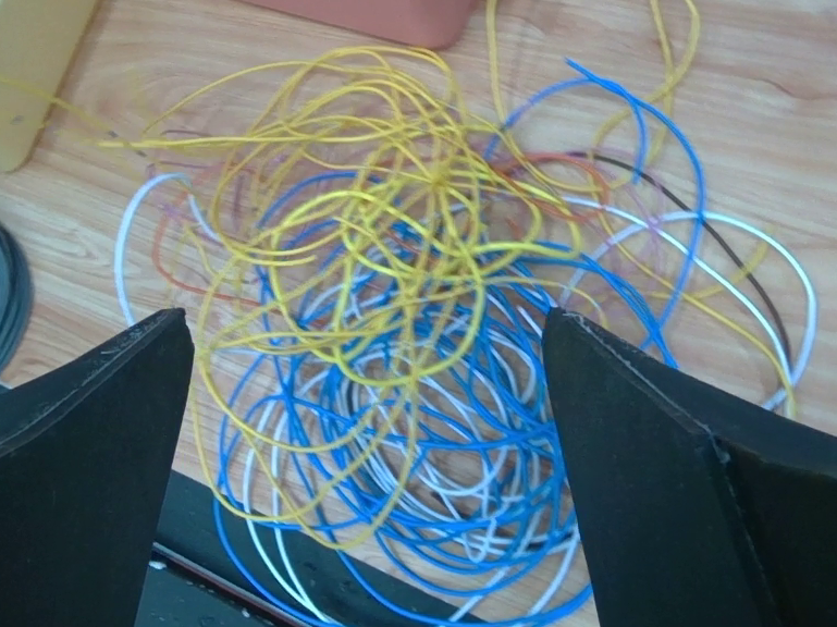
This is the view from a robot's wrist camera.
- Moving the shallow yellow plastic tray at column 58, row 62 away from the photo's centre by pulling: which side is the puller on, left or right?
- Left
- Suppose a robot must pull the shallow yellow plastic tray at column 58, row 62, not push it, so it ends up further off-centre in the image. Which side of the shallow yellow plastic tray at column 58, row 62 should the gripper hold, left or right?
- Left
